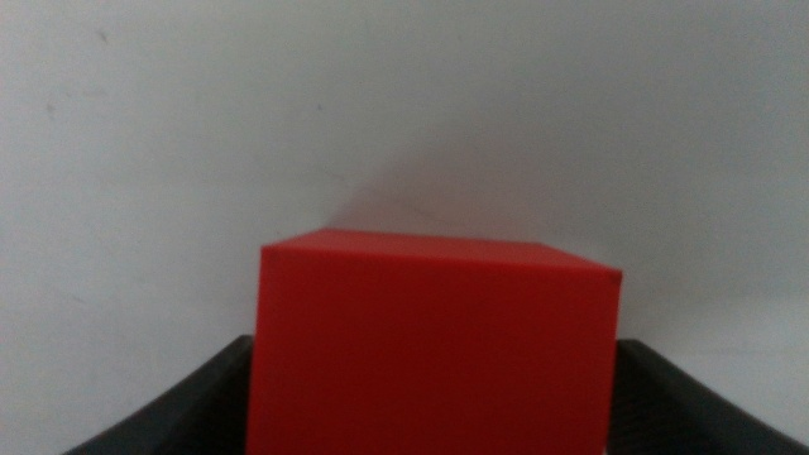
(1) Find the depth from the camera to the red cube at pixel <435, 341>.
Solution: approximately 0.094 m
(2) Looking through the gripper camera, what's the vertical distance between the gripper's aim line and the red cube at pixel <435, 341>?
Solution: 0.020 m up
